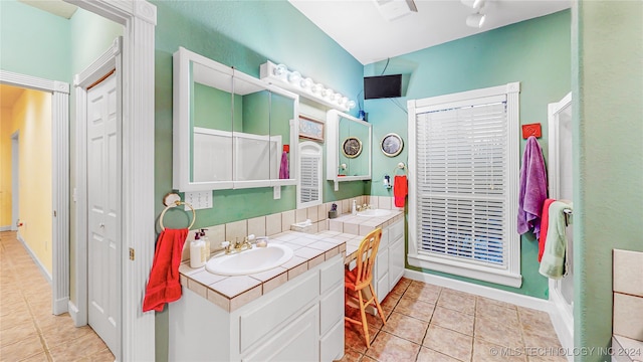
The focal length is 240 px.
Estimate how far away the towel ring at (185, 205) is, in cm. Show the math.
Edge pixels: (158, 218), (195, 218)
Real size ≈ 20.8 cm
Apparent size = 195 − 158 = 37 px
Depth = focal length × real size ÷ apparent size = 240 × 20.8 ÷ 37 = 134.9 cm
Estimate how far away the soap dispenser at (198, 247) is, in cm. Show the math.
Edge pixels: (197, 231), (198, 268)
Real size ≈ 19.6 cm
Apparent size = √((198 − 197)² + (268 − 231)²) = 37 px
Depth = focal length × real size ÷ apparent size = 240 × 19.6 ÷ 37 = 127.1 cm
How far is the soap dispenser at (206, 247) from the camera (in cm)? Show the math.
Edge pixels: (203, 228), (208, 259)
Real size ≈ 17.9 cm
Apparent size = √((208 − 203)² + (259 − 228)²) = 31 px
Depth = focal length × real size ÷ apparent size = 240 × 17.9 ÷ 31 = 138.6 cm
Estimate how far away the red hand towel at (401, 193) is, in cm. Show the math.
Edge pixels: (400, 175), (400, 208)
Real size ≈ 40.1 cm
Apparent size = 208 − 175 = 33 px
Depth = focal length × real size ÷ apparent size = 240 × 40.1 ÷ 33 = 291.6 cm
